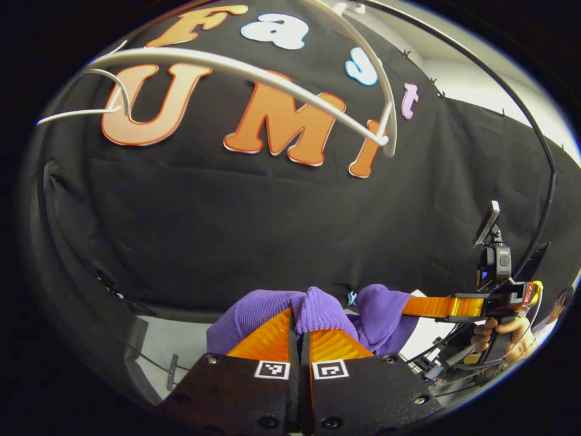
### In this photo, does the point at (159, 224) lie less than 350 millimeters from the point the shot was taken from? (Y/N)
N

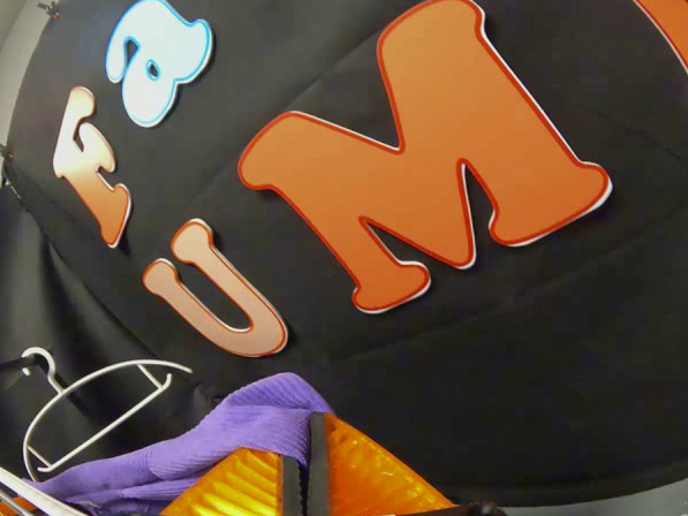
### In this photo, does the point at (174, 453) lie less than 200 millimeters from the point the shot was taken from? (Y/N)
Y

